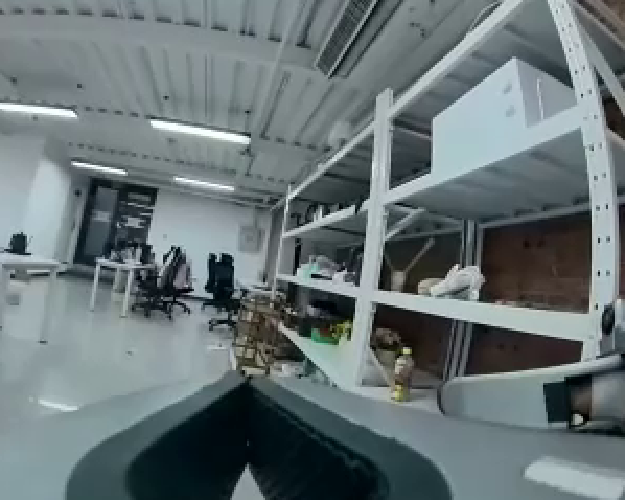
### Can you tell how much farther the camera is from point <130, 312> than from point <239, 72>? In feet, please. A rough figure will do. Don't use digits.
five feet

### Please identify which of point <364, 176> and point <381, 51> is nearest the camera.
point <381, 51>

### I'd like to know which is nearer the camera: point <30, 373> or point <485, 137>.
point <485, 137>

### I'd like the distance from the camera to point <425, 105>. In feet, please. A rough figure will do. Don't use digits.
four feet

